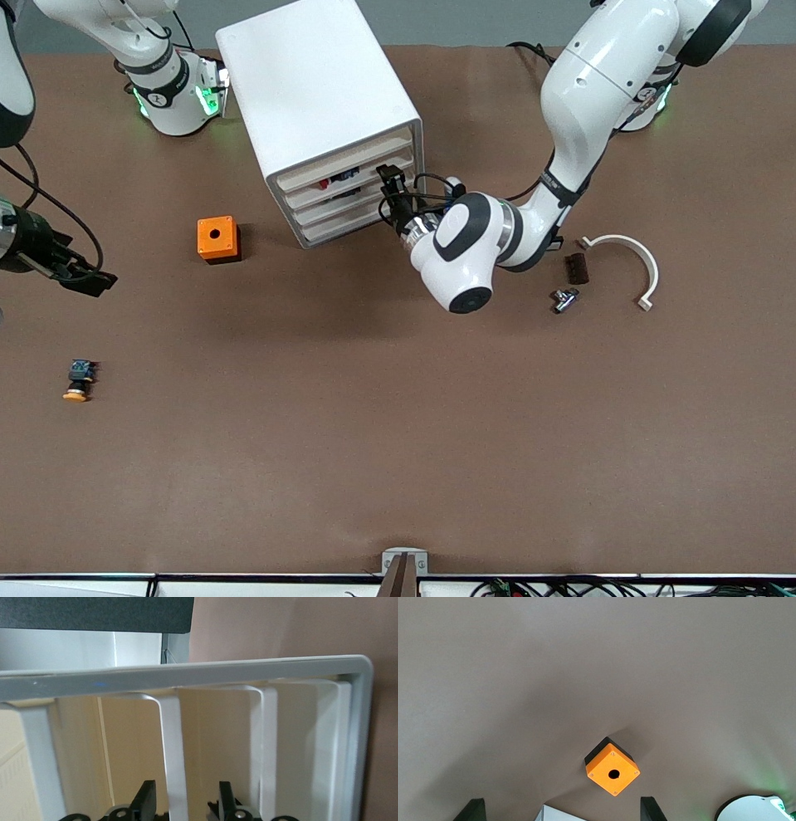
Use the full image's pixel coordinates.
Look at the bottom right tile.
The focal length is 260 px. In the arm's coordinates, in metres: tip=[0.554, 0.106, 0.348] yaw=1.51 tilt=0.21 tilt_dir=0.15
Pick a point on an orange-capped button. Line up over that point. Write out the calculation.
Orange-capped button: at (613, 769)
Spot straight below the gripper: (564, 679)
Offset right in the picture ≈ 0.089 m
Offset up in the picture ≈ -0.160 m
Picture right, in the arm's axes = (cos(yaw), sin(yaw)) = (cos(1.51), sin(1.51)) = (0.061, 0.998)
Picture up, in the arm's axes = (-sin(yaw), cos(yaw)) = (-0.998, 0.061)
Move = offset right × picture right + offset up × picture up = 0.089 × (0.061, 0.998) + (-0.160) × (-0.998, 0.061) = (0.165, 0.079) m
New position = tip + move = (0.554, 0.106) + (0.165, 0.079) = (0.719, 0.185) m
Length of the move = √(0.165² + 0.079²) = 0.183 m
Lined up already (within 0.02 m)? 0.183 ≥ 0.02, so no
